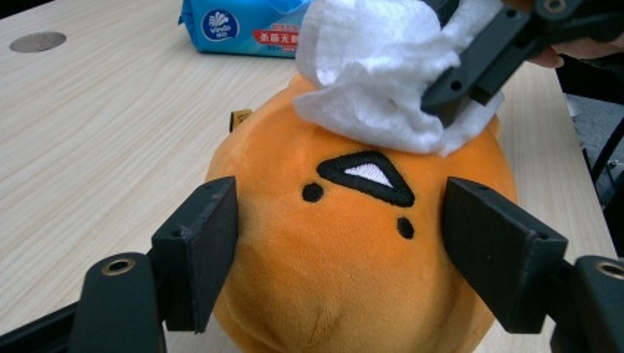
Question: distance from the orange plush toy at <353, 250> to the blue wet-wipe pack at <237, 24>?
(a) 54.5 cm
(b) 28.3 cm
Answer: (b)

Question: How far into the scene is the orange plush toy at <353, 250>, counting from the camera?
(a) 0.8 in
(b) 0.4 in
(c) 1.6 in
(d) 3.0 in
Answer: (d)

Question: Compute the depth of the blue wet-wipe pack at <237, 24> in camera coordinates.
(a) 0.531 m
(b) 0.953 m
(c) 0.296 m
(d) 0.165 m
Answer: (c)

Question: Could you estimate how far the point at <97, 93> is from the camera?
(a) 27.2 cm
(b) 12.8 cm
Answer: (a)

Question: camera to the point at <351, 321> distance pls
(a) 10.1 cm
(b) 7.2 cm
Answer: (b)

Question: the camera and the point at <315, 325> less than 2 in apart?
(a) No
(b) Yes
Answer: (a)

